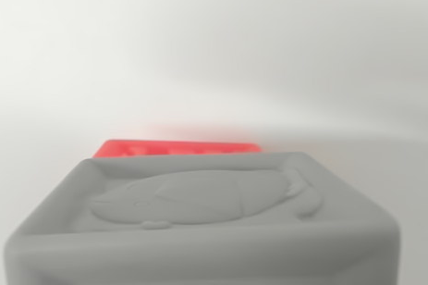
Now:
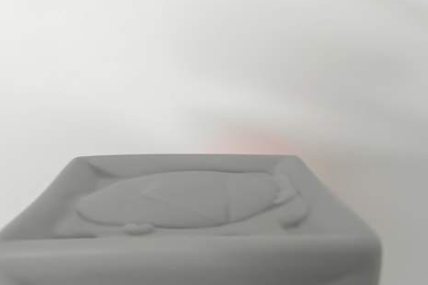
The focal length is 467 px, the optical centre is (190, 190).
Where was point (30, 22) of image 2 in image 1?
out of view
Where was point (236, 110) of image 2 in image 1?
[147, 58]
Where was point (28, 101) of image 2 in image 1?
out of view
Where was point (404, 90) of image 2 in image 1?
out of view
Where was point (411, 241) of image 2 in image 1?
[420, 213]
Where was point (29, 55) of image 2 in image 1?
out of view
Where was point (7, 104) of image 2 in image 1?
out of view
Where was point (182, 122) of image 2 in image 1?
[76, 85]
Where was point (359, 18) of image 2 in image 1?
out of view
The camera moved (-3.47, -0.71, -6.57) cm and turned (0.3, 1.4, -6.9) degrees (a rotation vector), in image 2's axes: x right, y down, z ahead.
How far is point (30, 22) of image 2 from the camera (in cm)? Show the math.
Same point in image 1: out of view, so can't triangulate
Depth by eye: about 21.4 cm
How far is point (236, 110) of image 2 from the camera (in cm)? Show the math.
Same point in image 1: (147, 58)
Lens distortion: small
Without the rotation = (147, 58) rotated by (-0.3, -1.4, 6.9) degrees = (152, 55)
Parallax in x = 152 - 236 = -84 px
Pixels from centre = 152 - 190 = -38 px
Depth = (focal length * move right - pixels from centre * move ahead) / parallax = (467 * (-3.47) - (-38) * (-6.57)) / (-84) = (-1620.49 - 249.66) / (-84) = -1870.15 / (-84) = 22.3 cm
